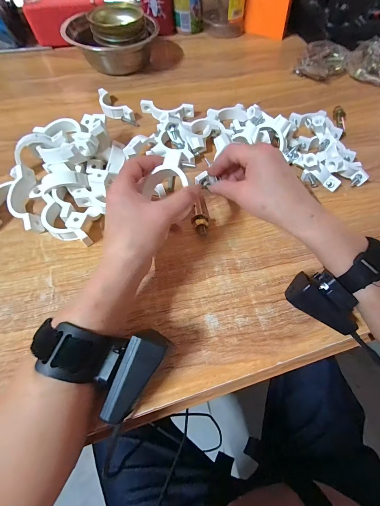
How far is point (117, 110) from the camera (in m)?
0.419
